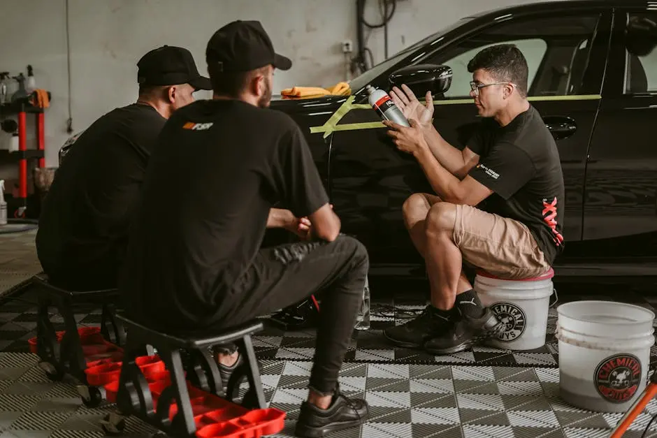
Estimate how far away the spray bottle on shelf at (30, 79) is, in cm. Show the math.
Endpoints: (28, 64), (31, 93)
Actual size ≈ 26.0 cm
Size in the image = √((31 - 28)² + (93 - 64)²) = 29 px
Focal length ≈ 740 px
Depth = focal length · actual size / size in the image = 740 · 26.0 / 29 = 663.4 cm
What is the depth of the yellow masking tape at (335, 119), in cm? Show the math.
Endpoints: (310, 132), (355, 96)
Actual size ≈ 26.0 cm
Size in the image = √((355 - 310)² + (132 - 96)²) = 58 px
Depth = focal length · actual size / size in the image = 740 · 26.0 / 58 = 331.7 cm
